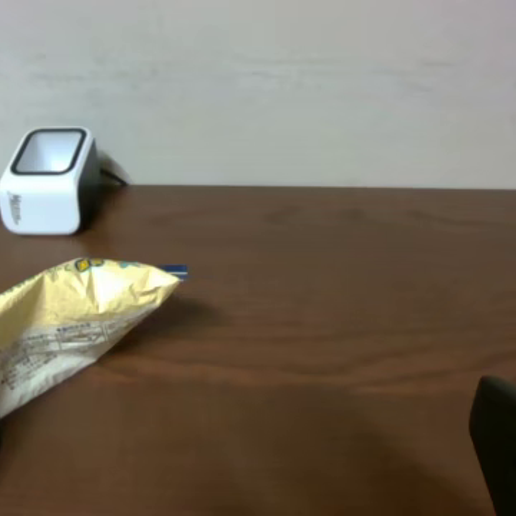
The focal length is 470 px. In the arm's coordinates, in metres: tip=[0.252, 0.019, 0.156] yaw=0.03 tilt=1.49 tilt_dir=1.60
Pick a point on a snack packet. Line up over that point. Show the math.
Snack packet: at (16, 351)
Going straight down, the gripper lands: below the picture
Gap right in the picture ≈ -0.131 m
Gap up in the picture ≈ 0.153 m
Picture right, in the arm's axes = (cos(yaw), sin(yaw)) = (cos(0.03), sin(0.03)) = (1.000, 0.030)
Picture up, in the arm's axes = (-sin(yaw), cos(yaw)) = (-0.030, 1.000)
Move = gap right * picture right + gap up * picture up = -0.131 * (1.000, 0.030) + 0.153 * (-0.030, 1.000) = (-0.136, 0.149) m
New position = tip + move = (0.252, 0.019) + (-0.136, 0.149) = (0.116, 0.168) m
Distance to move = sqrt((-0.136)^2 + 0.149^2) = 0.202 m
Lined up already (within 0.02 m)? 0.202 >= 0.02, so no
